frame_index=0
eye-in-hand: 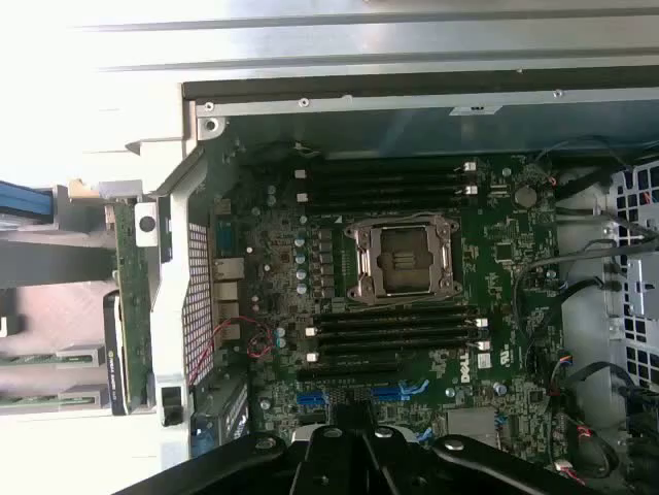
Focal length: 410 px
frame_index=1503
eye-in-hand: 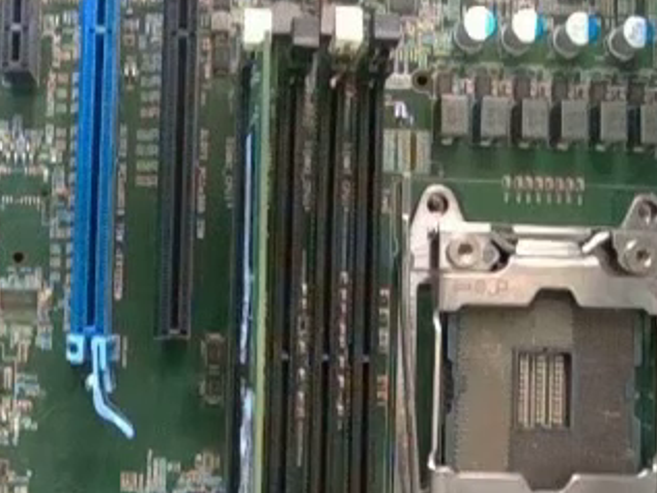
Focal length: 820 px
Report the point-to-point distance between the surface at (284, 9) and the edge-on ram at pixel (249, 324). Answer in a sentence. The distance is about 8.3cm.
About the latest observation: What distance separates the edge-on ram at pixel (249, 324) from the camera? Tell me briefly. 19.1cm.
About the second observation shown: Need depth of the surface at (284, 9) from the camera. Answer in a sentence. I'd estimate 21.6cm.
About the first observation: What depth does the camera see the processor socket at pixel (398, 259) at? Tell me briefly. Somewhere near 36.0cm.
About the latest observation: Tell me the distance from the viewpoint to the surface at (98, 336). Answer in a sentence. The depth is 19.3cm.
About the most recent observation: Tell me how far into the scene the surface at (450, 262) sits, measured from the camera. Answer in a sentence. It's about 21.7cm away.
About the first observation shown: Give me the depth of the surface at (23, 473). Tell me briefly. Estimated at 36.8cm.
